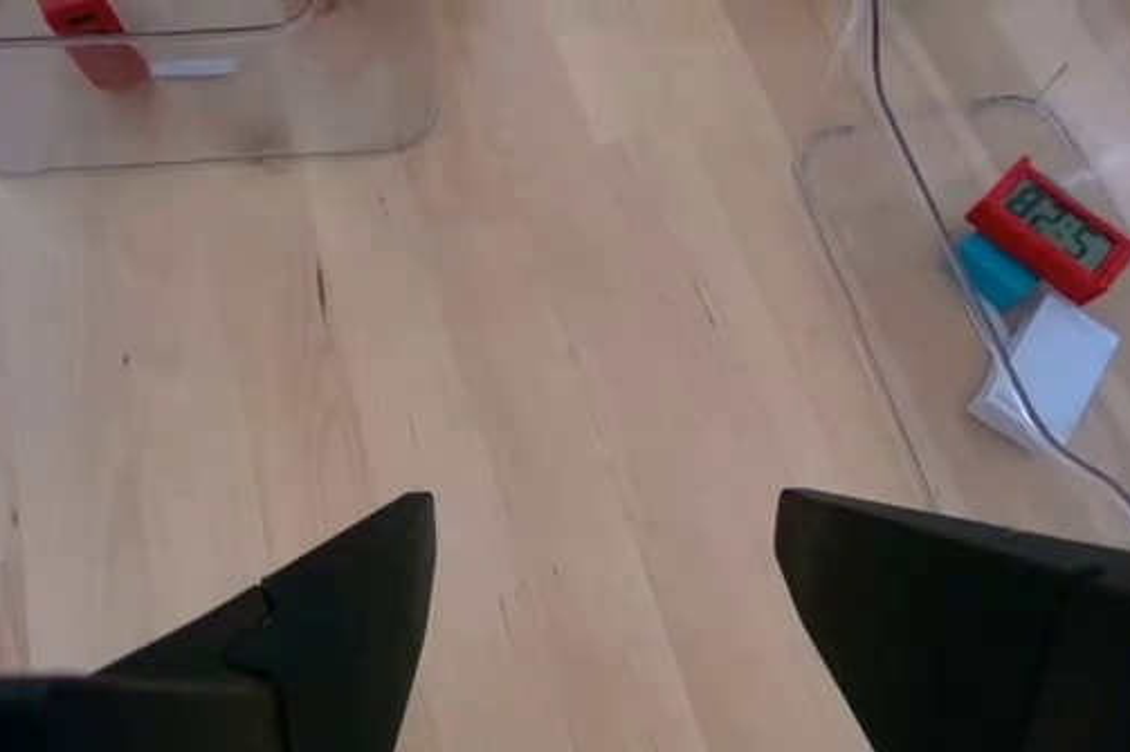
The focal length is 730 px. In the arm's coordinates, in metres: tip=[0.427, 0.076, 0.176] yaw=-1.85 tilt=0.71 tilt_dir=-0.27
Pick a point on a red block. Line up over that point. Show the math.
Red block: pixel (117, 59)
Spot straight below the gripper: (576, 619)
Gap right in the image ≈ -0.225 m
Gap up in the image ≈ 0.261 m
Image right, in the arm's axes = (cos(yaw), sin(yaw)) = (cos(-1.85), sin(-1.85)) = (-0.276, -0.961)
Image up, in the arm's axes = (-sin(yaw), cos(yaw)) = (0.961, -0.276)
Move = gap right × image right + gap up × image up = -0.225 × (-0.276, -0.961) + 0.261 × (0.961, -0.276) = (0.313, 0.144) m
New position = tip + move = (0.427, 0.076) + (0.313, 0.144) = (0.740, 0.220) m
Length of the move = √(0.313² + 0.144²) = 0.345 m
Lined up before the move (within 0.02 m)? 0.345 ≥ 0.02, so no
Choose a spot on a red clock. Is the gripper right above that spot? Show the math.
Red clock: pixel (1048, 232)
Spot straight below the gripper: (576, 619)
Gap right in the image ≈ 0.205 m
Gap up in the image ≈ 0.160 m
Image right, in the arm's axes = (cos(yaw), sin(yaw)) = (cos(-1.85), sin(-1.85)) = (-0.276, -0.961)
Image up, in the arm's axes = (-sin(yaw), cos(yaw)) = (0.961, -0.276)
Move = gap right × image right + gap up × image up = 0.205 × (-0.276, -0.961) + 0.160 × (0.961, -0.276) = (0.097, -0.241) m
New position = tip + move = (0.427, 0.076) + (0.097, -0.241) = (0.524, -0.165) m
Length of the move = √(0.097² + (-0.241)²) = 0.260 m
Lined up (within 0.02 m)? 0.260 ≥ 0.02, so no
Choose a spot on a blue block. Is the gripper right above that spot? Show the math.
Blue block: pixel (1003, 279)
Spot straight below the gripper: (576, 619)
Gap right in the image ≈ 0.192 m
Gap up in the image ≈ 0.147 m
Image right, in the arm's axes = (cos(yaw), sin(yaw)) = (cos(-1.85), sin(-1.85)) = (-0.276, -0.961)
Image up, in the arm's axes = (-sin(yaw), cos(yaw)) = (0.961, -0.276)
Move = gap right × image right + gap up × image up = 0.192 × (-0.276, -0.961) + 0.147 × (0.961, -0.276) = (0.088, -0.225) m
New position = tip + move = (0.427, 0.076) + (0.088, -0.225) = (0.515, -0.149) m
Length of the move = √(0.088² + (-0.225)²) = 0.242 m
Lined up (within 0.02 m)? 0.242 ≥ 0.02, so no
